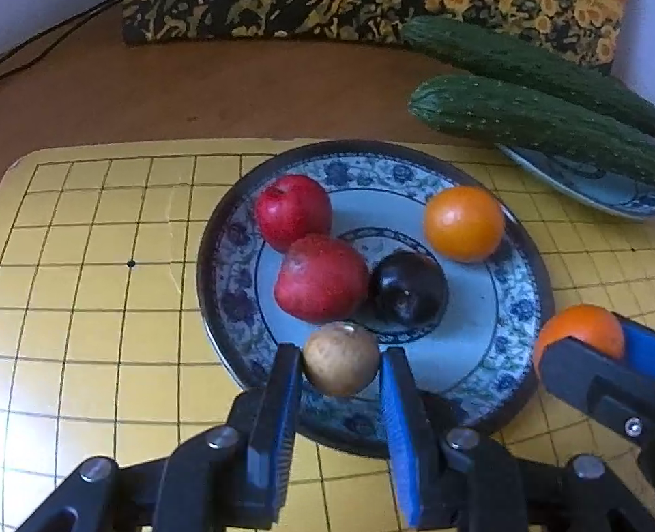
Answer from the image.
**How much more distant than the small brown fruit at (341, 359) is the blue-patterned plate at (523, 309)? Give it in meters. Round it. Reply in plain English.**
The distance from the camera to the blue-patterned plate at (523, 309) exceeds that to the small brown fruit at (341, 359) by 0.06m.

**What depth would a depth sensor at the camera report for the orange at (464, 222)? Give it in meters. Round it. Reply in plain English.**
Along the camera's viewing axis, the orange at (464, 222) is 0.16m out.

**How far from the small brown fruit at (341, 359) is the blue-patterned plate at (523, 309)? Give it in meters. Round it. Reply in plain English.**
The real-world distance between the blue-patterned plate at (523, 309) and the small brown fruit at (341, 359) is approximately 0.10m.

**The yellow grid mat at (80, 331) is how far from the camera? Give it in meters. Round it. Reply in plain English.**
The yellow grid mat at (80, 331) has a depth from the camera of 0.14m.

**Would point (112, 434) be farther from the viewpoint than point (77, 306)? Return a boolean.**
false

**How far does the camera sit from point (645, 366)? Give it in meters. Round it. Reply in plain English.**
Along the camera's viewing axis, point (645, 366) is 0.11m out.

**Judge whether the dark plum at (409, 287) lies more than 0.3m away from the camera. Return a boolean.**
false

